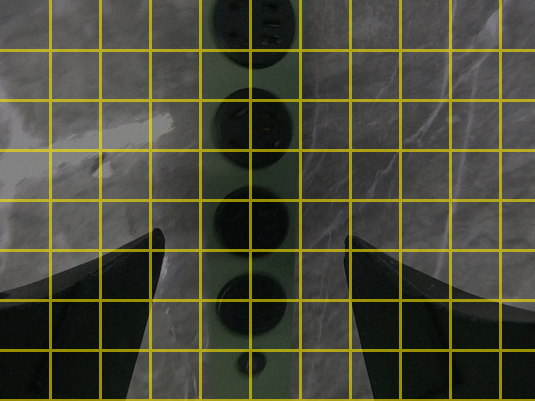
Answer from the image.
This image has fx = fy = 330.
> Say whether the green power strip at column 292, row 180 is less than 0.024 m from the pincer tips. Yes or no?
no
